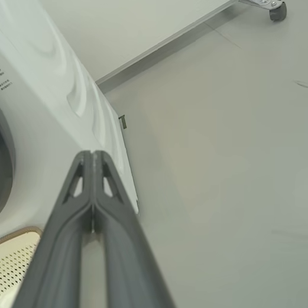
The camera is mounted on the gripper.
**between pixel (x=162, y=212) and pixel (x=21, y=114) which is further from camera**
pixel (x=162, y=212)

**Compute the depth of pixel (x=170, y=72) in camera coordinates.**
1102 mm

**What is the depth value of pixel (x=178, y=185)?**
723 mm

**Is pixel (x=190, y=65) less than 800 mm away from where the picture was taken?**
no

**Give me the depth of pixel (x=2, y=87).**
416 mm

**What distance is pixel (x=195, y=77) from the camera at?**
1010 mm

